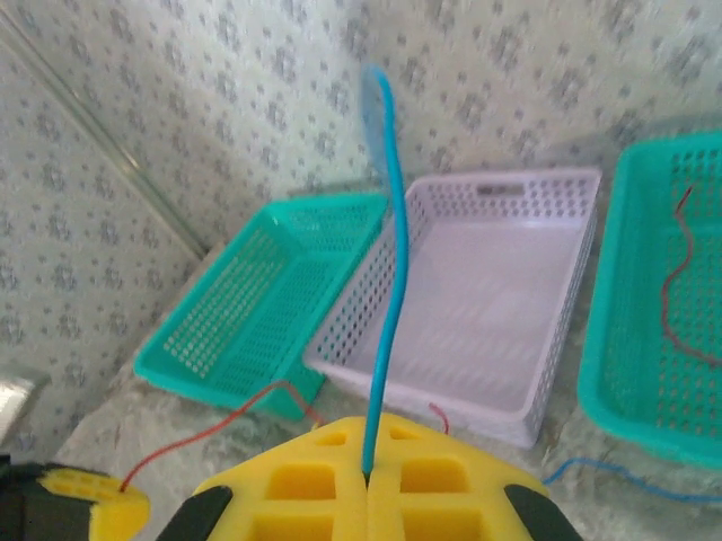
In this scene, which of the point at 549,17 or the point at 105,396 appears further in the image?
the point at 105,396

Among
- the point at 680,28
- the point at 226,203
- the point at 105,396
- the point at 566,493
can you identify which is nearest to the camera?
the point at 566,493

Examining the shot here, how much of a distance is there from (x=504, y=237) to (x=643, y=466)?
328 mm

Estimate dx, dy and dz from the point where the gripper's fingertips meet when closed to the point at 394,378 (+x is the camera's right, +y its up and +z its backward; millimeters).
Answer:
(37, -92, -430)

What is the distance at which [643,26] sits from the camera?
446mm

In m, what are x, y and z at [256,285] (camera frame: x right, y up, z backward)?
(-0.174, -0.024, -0.726)

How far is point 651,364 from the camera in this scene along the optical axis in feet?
1.347

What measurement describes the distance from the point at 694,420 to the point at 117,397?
0.775 metres

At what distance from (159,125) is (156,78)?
0.096 m

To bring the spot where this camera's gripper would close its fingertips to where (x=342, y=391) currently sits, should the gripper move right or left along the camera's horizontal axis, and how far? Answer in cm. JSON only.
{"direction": "left", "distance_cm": 2.6}

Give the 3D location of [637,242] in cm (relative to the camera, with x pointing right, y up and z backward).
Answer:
(28.6, 2.9, -45.4)

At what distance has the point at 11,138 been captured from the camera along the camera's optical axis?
0.705m

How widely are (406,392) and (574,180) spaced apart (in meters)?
0.337

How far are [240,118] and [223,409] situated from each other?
0.448m

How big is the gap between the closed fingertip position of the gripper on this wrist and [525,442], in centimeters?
35.7

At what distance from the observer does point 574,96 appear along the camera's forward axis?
51.6cm

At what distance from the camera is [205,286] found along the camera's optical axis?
25.88 inches

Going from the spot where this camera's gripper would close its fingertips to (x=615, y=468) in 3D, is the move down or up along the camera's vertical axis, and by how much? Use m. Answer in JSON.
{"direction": "down", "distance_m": 0.131}

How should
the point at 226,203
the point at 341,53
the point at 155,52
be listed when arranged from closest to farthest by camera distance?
the point at 341,53 < the point at 155,52 < the point at 226,203

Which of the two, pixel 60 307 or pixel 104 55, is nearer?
pixel 104 55

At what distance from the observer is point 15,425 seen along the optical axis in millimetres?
246

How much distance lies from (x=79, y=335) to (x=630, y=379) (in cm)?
84.2

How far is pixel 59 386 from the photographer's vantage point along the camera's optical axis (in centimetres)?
74.9

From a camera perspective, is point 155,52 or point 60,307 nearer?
point 155,52

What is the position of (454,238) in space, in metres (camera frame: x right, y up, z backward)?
(0.136, 0.049, -0.655)

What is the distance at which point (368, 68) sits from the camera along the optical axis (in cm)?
57.3

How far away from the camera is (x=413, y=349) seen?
21.27 inches
